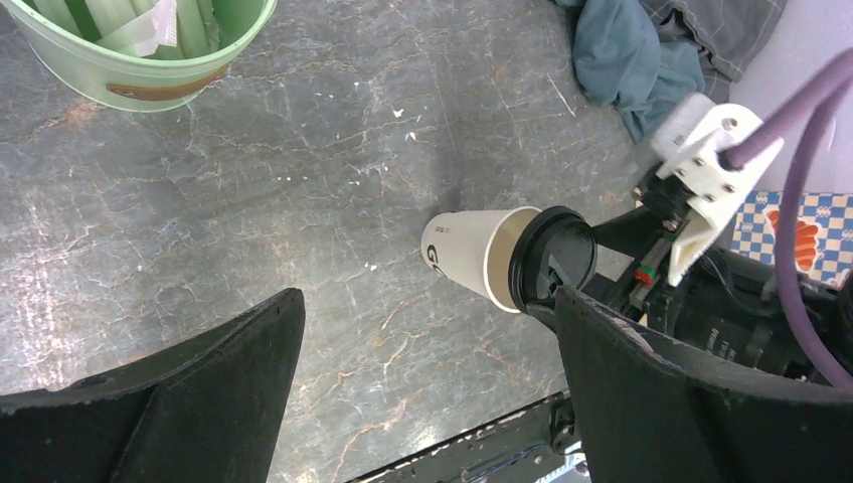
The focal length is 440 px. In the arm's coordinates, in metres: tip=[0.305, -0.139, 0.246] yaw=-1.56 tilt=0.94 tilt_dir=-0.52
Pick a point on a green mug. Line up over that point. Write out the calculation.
Green mug: at (141, 50)
Going straight down, the gripper lands at: (258, 238)
Offset right in the image: about -0.075 m
Offset up in the image: about 0.091 m
Image right, in the arm's axes = (cos(yaw), sin(yaw)) = (cos(-1.56), sin(-1.56)) = (0.011, -1.000)
Image up, in the arm's axes = (-sin(yaw), cos(yaw)) = (1.000, 0.011)
Move = offset right * image right + offset up * image up = -0.075 * (0.011, -1.000) + 0.091 * (1.000, 0.011) = (0.090, 0.076) m
New position = tip + move = (0.305, -0.139) + (0.090, 0.076) = (0.395, -0.063) m
Distance to move = sqrt(0.090^2 + 0.076^2) = 0.118 m
Already lined up (within 0.02 m)? 0.118 >= 0.02, so no
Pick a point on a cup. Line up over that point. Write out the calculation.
Cup: at (473, 257)
Going straight down, the gripper lands at: (258, 238)
Offset right in the image: about 0.141 m
Offset up in the image: about -0.016 m
Image right, in the arm's axes = (cos(yaw), sin(yaw)) = (cos(-1.56), sin(-1.56)) = (0.011, -1.000)
Image up, in the arm's axes = (-sin(yaw), cos(yaw)) = (1.000, 0.011)
Move = offset right * image right + offset up * image up = 0.141 * (0.011, -1.000) + (-0.016) * (1.000, 0.011) = (-0.014, -0.141) m
New position = tip + move = (0.305, -0.139) + (-0.014, -0.141) = (0.291, -0.280) m
Distance to move = sqrt((-0.014)^2 + (-0.141)^2) = 0.142 m
Already lined up (within 0.02 m)? 0.142 >= 0.02, so no
